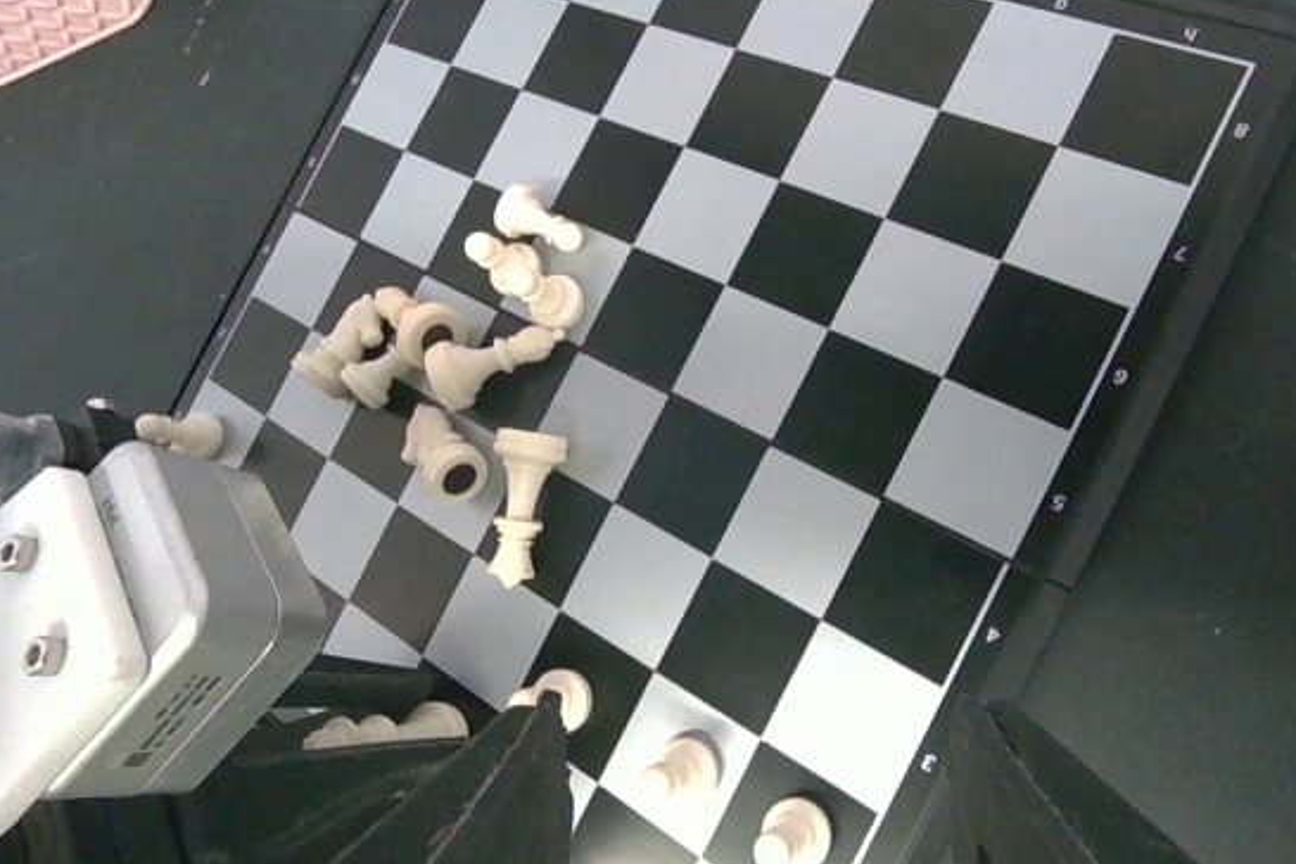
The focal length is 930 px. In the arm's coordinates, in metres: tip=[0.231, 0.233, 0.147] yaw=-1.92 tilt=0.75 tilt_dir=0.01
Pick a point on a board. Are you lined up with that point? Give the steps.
Board: pixel (912, 200)
Spot straight below the gripper: (928, 702)
Error right in the image ≈ 0.003 m
Error up in the image ≈ 0.121 m
Image right, in the arm's axes = (cos(yaw), sin(yaw)) = (cos(-1.92), sin(-1.92)) = (-0.342, -0.940)
Image up, in the arm's axes = (-sin(yaw), cos(yaw)) = (0.940, -0.342)
Move = error right × image right + error up × image up = 0.003 × (-0.342, -0.940) + 0.121 × (0.940, -0.342) = (0.113, -0.044) m
Goal = tip + move = (0.231, 0.233) + (0.113, -0.044) = (0.344, 0.189) m
Length of the move = √(0.113² + (-0.044)²) = 0.121 m
Lined up (within 0.02 m)? 0.121 ≥ 0.02, so no
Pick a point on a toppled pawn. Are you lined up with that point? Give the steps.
Toppled pawn: pixel (521, 214)
Spot straight below the gripper: (928, 702)
Error right in the image ≈ -0.104 m
Error up in the image ≈ 0.130 m
Image right, in the arm's axes = (cos(yaw), sin(yaw)) = (cos(-1.92), sin(-1.92)) = (-0.342, -0.940)
Image up, in the arm's axes = (-sin(yaw), cos(yaw)) = (0.940, -0.342)
Move = error right × image right + error up × image up = -0.104 × (-0.342, -0.940) + 0.130 × (0.940, -0.342) = (0.158, 0.053) m
Goal = tip + move = (0.231, 0.233) + (0.158, 0.053) = (0.389, 0.286) m
Length of the move = √(0.158² + 0.053²) = 0.167 m
Lined up (within 0.02 m)? 0.167 ≥ 0.02, so no
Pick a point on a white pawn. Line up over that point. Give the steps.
White pawn: pixel (452, 468)
Spot straight below the gripper: (928, 702)
Error right in the image ≈ -0.121 m
Error up in the image ≈ 0.059 m
Image right, in the arm's axes = (cos(yaw), sin(yaw)) = (cos(-1.92), sin(-1.92)) = (-0.342, -0.940)
Image up, in the arm's axes = (-sin(yaw), cos(yaw)) = (0.940, -0.342)
Move = error right × image right + error up × image up = -0.121 × (-0.342, -0.940) + 0.059 × (0.940, -0.342) = (0.097, 0.094) m
Goal = tip + move = (0.231, 0.233) + (0.097, 0.094) = (0.328, 0.327) m
Length of the move = √(0.097² + 0.094²) = 0.135 m
Lined up already (within 0.02 m)? 0.135 ≥ 0.02, so no
